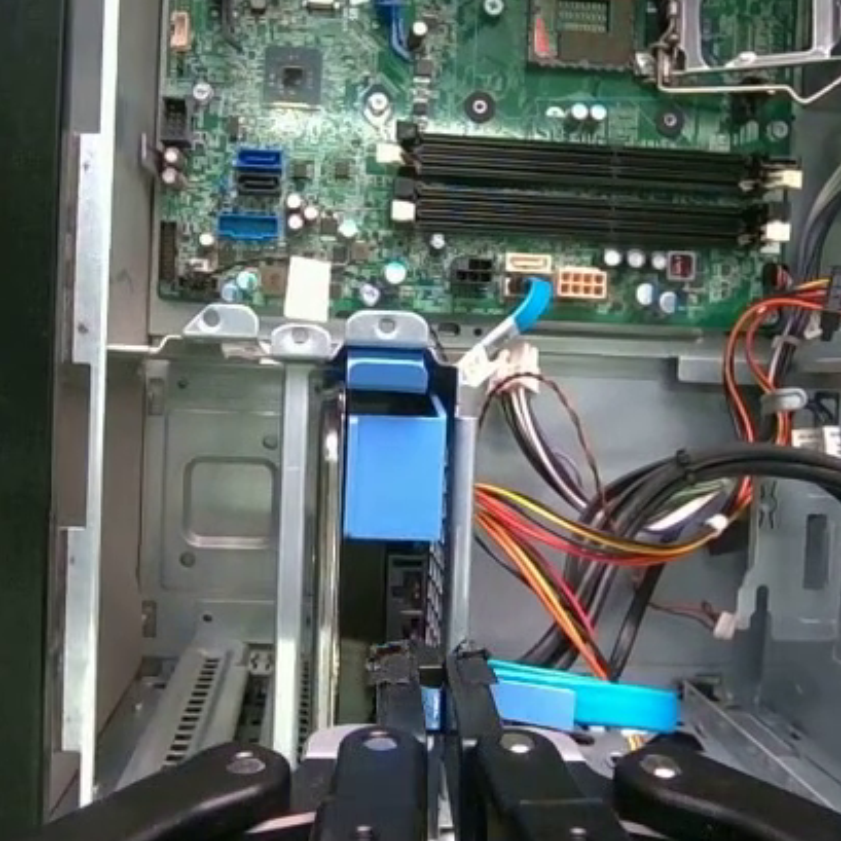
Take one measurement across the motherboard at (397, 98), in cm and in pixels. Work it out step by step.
Actual span ~ 24.5 cm
Edges: (165, 92), (790, 109)
Apparent span = sqrt((790 - 165)**2 + (109 - 92)**2) = 625 px
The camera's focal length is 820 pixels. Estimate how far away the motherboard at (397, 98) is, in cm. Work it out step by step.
Distance = focal length * actual span / apparent span = 820 * 24.5 / 625 = 32.1 cm
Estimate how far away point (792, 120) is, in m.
0.33
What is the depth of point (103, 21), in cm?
15.8
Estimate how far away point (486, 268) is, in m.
0.31
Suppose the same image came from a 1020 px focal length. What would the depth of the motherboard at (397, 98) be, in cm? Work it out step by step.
Distance = focal length * actual span / apparent span = 1020 * 24.5 / 625 = 40.0 cm
